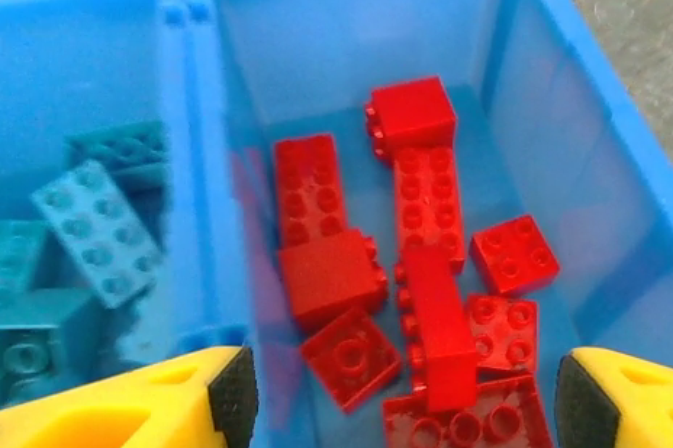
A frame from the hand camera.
From the fingertips, the distance to the divider @ (196, 105) comes to 5.6 inches.
